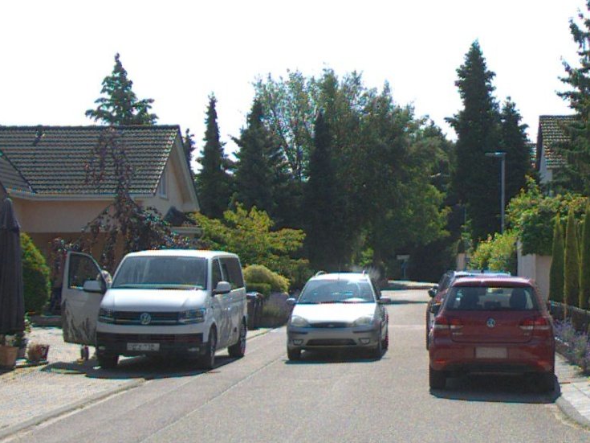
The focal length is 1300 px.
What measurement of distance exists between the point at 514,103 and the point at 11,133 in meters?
28.7

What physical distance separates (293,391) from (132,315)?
511 cm

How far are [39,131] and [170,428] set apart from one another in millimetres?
36778

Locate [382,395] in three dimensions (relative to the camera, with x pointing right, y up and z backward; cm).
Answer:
(111, -211, -1652)

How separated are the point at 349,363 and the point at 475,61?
48.9m

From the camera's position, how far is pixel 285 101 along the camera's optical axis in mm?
66829

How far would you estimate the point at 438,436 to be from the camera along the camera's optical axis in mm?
12351

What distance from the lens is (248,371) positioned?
69.0ft

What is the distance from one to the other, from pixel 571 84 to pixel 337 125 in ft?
48.4

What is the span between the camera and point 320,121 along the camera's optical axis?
64030mm

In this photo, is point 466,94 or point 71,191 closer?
point 71,191

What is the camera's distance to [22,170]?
4643cm

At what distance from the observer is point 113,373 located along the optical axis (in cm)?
2126

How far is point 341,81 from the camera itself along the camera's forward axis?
7090 cm

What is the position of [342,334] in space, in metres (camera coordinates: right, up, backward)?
(0.86, -1.93, -23.39)

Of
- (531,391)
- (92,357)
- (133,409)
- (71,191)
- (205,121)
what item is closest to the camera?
(133,409)

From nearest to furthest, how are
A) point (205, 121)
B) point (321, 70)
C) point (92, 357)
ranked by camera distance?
1. point (92, 357)
2. point (205, 121)
3. point (321, 70)

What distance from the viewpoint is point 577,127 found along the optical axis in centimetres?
6337

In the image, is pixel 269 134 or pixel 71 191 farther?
pixel 269 134

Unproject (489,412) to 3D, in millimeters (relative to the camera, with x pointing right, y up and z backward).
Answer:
(2216, -2071, -14651)

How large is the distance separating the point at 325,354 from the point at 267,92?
44.8 m

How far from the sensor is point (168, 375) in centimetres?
2101

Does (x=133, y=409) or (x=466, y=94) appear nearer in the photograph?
(x=133, y=409)
